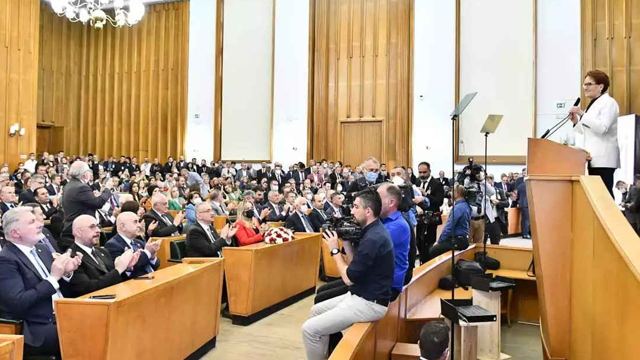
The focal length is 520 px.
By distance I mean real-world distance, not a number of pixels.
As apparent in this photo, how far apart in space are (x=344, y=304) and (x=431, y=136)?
10904 mm

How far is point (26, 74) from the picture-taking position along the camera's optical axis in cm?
1416

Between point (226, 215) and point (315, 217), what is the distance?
60.5 inches

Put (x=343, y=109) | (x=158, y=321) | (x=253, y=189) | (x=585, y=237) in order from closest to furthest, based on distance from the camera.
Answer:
(x=585, y=237)
(x=158, y=321)
(x=253, y=189)
(x=343, y=109)

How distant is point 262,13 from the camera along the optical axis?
50.4ft

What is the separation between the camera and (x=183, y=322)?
3.60m

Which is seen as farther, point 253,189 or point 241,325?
point 253,189

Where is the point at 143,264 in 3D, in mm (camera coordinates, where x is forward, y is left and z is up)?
(3779, 1262, -608)

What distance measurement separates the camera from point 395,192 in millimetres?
3387

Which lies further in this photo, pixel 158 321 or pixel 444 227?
pixel 444 227

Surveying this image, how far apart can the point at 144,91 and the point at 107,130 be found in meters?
1.96

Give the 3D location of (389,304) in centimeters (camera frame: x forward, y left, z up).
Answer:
(322, -43, -77)

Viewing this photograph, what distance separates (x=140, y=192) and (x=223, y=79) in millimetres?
7542

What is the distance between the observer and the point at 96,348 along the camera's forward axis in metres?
2.79

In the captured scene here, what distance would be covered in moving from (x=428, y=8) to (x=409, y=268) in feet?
36.8

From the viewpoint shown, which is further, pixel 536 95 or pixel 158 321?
pixel 536 95

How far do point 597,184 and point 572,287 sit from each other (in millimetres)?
572

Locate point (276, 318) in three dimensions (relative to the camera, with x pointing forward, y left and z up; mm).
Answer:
(4981, 409, -1313)

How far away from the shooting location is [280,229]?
18.0ft

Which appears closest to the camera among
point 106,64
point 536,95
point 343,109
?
point 536,95

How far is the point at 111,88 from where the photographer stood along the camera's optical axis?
1772 centimetres

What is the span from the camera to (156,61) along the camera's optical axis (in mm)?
16946

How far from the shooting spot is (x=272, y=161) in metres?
15.1
